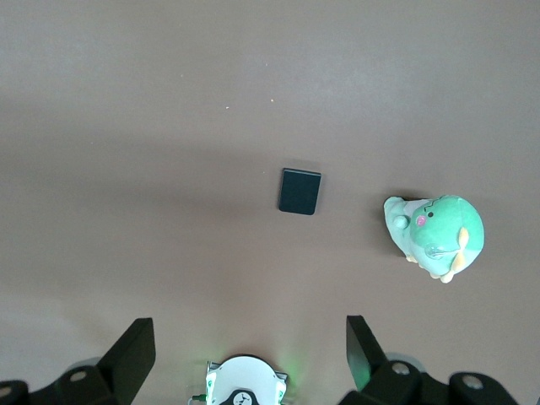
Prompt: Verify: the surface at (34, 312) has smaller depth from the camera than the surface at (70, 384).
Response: no

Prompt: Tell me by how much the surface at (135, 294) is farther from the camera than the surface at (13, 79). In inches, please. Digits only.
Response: 4.7

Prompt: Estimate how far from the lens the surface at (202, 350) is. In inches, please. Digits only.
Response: 29.8

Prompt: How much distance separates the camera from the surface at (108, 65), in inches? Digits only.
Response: 23.3

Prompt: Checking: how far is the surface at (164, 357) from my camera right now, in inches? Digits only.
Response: 30.3

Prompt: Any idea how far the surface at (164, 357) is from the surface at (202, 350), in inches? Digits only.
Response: 3.8

